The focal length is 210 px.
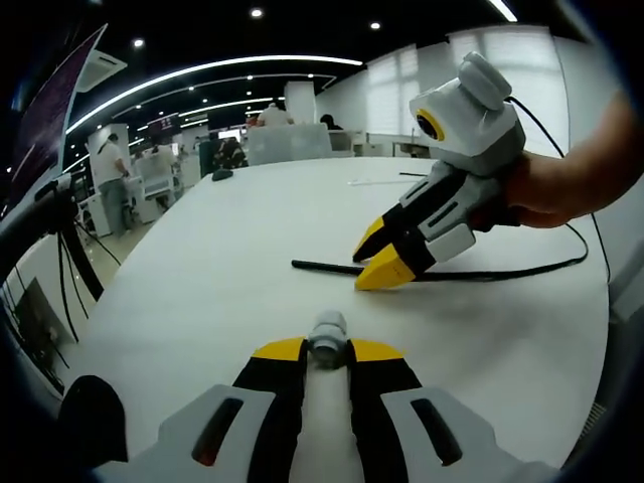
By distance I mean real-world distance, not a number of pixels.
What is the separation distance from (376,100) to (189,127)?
5.625 metres

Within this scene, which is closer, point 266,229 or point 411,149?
point 266,229

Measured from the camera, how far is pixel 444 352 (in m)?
0.116

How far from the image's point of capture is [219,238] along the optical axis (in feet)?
0.914

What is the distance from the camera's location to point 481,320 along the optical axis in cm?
13.4

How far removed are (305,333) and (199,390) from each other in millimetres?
87

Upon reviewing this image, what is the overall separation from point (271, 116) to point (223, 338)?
2736 millimetres

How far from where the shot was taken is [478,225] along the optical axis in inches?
4.52

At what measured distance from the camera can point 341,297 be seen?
0.575 feet

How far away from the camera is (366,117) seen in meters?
4.127

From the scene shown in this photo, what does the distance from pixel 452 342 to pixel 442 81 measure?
355.0 centimetres

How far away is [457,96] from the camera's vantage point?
0.083 meters

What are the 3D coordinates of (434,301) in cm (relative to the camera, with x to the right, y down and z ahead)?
(9.4, 5.0, 16.2)

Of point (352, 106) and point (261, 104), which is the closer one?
point (352, 106)

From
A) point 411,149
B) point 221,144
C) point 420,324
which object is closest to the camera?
point 420,324

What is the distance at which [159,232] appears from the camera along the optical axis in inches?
12.31

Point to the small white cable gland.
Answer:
(327, 333)

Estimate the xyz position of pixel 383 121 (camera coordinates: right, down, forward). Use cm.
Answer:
(117.5, -245.4, 365.3)
